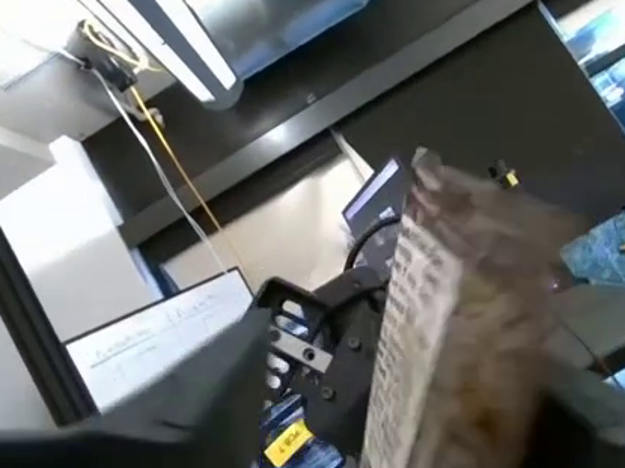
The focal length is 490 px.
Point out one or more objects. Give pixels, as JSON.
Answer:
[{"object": "packet", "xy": [458, 334]}]

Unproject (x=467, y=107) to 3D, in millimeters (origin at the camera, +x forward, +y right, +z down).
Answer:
(3274, 1037, -844)

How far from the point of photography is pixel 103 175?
375.7 centimetres

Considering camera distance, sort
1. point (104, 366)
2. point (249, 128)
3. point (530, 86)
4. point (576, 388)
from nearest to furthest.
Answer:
point (576, 388) → point (104, 366) → point (530, 86) → point (249, 128)

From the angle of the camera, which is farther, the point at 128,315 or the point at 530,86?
the point at 530,86

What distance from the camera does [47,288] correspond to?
9.747ft

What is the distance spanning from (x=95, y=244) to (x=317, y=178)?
1590 millimetres

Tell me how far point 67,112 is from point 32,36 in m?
0.82

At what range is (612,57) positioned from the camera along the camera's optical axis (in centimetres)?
328.2

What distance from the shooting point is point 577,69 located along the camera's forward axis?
3.17 m

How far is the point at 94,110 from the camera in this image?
140.42 inches

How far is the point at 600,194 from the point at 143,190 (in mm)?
3141

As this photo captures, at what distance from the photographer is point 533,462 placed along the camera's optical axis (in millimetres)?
70

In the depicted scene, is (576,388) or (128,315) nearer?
(576,388)

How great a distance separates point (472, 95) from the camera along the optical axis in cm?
327.6

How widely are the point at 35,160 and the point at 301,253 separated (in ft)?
6.39

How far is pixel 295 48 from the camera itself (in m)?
3.56

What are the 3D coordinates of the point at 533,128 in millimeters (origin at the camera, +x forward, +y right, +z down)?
(3171, 1439, -685)
